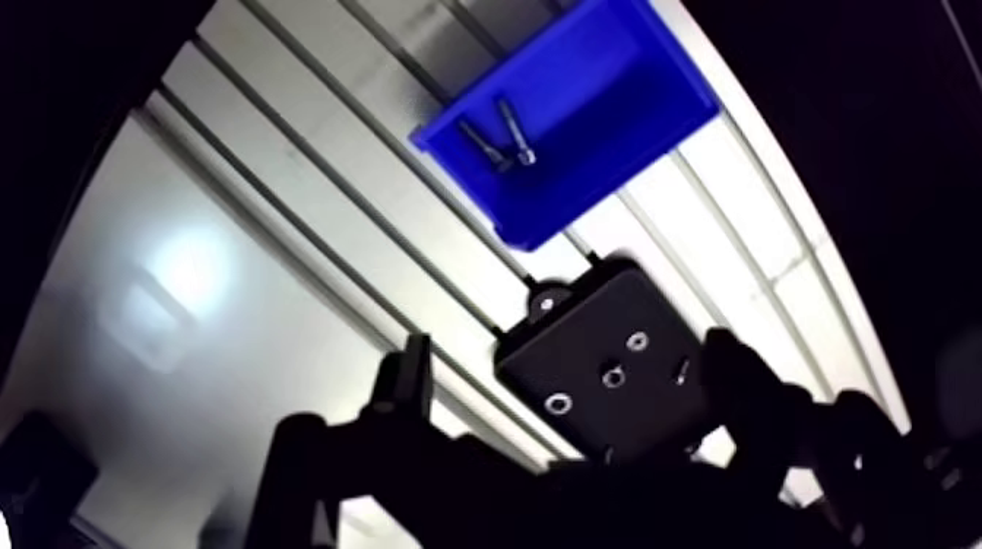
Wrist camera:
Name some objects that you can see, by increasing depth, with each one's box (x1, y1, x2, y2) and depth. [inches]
- blue plastic bin: [412, 0, 718, 250]; 14.6 in
- metal bolt: [497, 98, 536, 166]; 15.0 in
- metal bolt: [601, 364, 625, 390]; 18.3 in
- metal bolt: [545, 393, 573, 416]; 19.0 in

